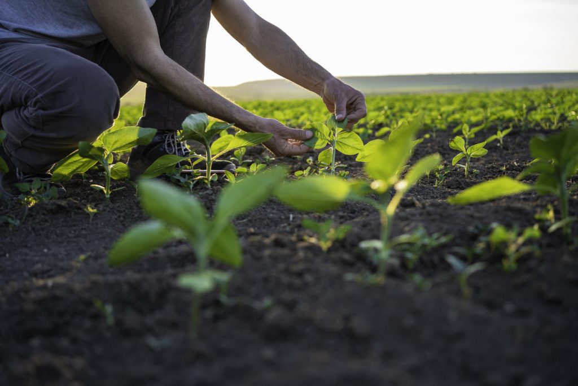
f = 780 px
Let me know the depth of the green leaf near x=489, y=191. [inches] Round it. 38 in.
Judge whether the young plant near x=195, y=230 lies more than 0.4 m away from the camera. Yep.
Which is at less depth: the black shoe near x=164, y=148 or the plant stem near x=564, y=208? The plant stem.
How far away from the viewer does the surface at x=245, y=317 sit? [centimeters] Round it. 90 cm.
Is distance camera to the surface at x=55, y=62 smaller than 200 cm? Yep.
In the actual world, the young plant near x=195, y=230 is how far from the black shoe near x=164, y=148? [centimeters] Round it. 79 cm.
